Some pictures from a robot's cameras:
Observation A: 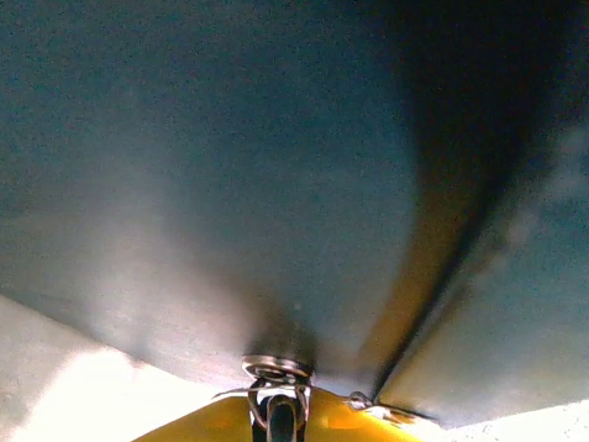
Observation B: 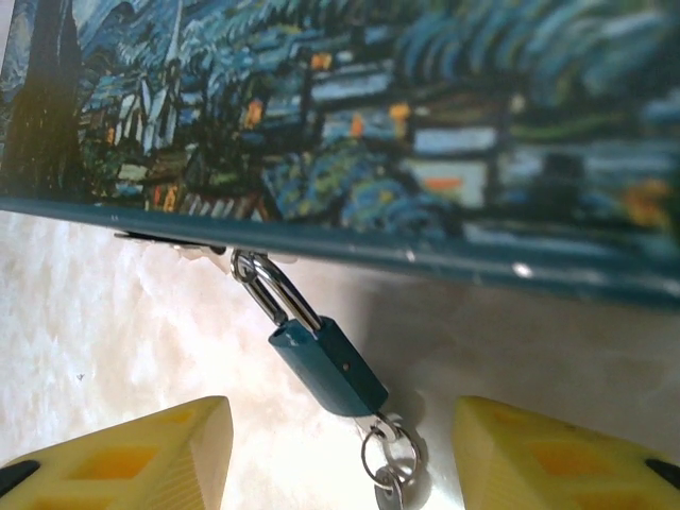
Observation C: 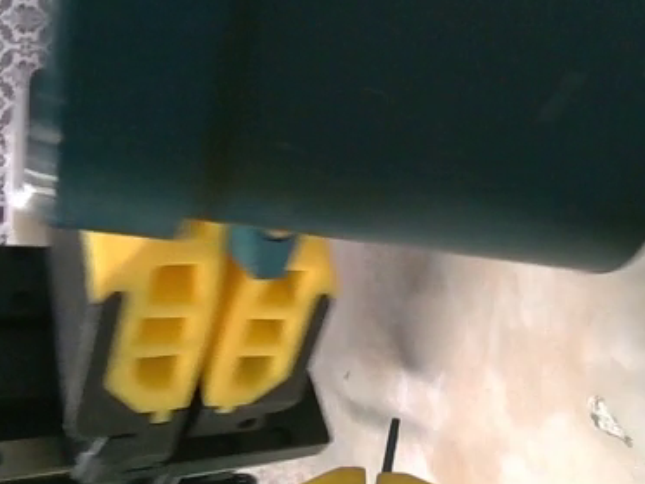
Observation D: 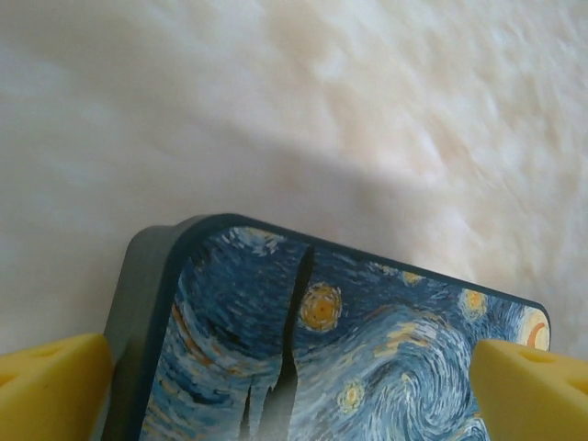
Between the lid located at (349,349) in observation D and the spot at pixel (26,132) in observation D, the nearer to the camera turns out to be the lid located at (349,349) in observation D.
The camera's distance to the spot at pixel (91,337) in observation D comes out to 87 millimeters.
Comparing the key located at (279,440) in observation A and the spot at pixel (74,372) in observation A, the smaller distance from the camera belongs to the key located at (279,440) in observation A.
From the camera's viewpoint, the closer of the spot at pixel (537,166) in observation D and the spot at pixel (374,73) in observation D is the spot at pixel (374,73) in observation D.
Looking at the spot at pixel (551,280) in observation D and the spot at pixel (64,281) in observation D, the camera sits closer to the spot at pixel (64,281) in observation D.
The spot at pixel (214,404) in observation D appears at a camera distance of 77 millimeters.
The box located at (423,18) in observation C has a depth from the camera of 69 millimeters.
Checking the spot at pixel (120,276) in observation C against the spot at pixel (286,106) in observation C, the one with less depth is the spot at pixel (286,106) in observation C.
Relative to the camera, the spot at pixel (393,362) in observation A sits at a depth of 71 millimeters.
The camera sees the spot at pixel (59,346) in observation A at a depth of 90 millimeters.
